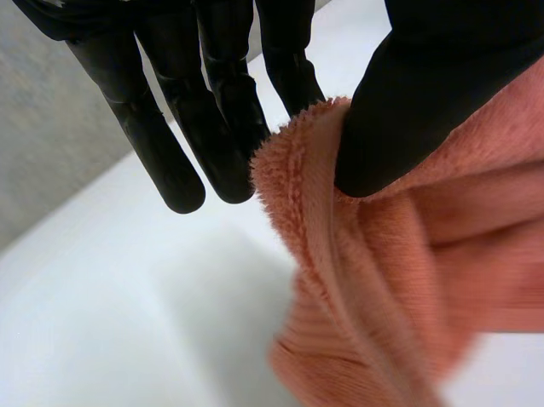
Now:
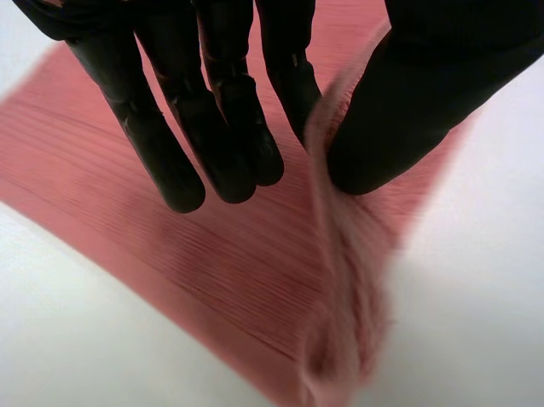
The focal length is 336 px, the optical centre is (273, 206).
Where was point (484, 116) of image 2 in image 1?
out of view
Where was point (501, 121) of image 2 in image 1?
out of view
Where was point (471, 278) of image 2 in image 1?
out of view
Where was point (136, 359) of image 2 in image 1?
out of view
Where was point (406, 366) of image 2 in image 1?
out of view
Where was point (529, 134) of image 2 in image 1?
out of view
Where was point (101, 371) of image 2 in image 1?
out of view
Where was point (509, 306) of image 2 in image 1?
out of view
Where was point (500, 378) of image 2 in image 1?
out of view
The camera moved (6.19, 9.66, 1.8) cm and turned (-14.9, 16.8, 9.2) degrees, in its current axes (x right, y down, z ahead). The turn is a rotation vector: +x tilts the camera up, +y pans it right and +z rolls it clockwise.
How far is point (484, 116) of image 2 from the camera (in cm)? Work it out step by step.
In image 1: out of view, so can't triangulate
Depth by eye ≈ 20.0 cm
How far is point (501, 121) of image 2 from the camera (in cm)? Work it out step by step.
In image 1: out of view, so can't triangulate
Depth by eye ≈ 19.8 cm
